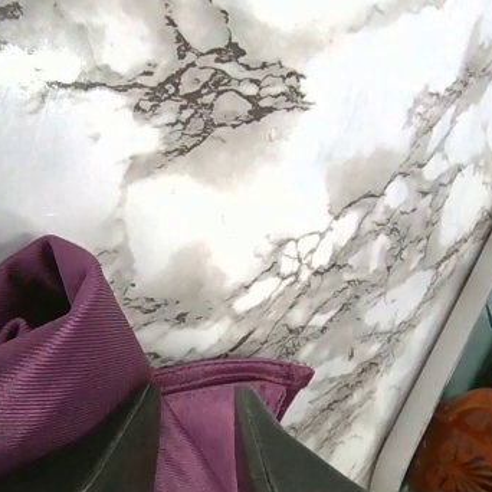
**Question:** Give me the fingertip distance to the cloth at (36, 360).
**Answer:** 50 mm

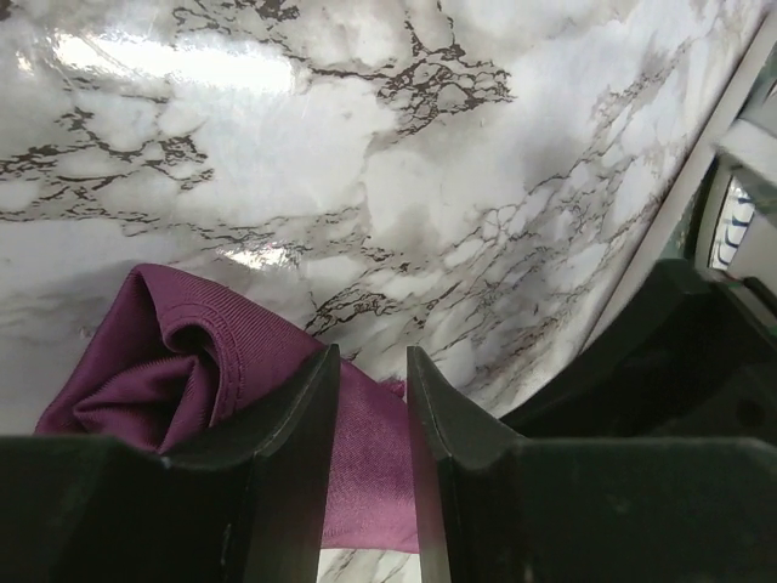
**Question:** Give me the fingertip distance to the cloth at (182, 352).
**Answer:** 60 mm

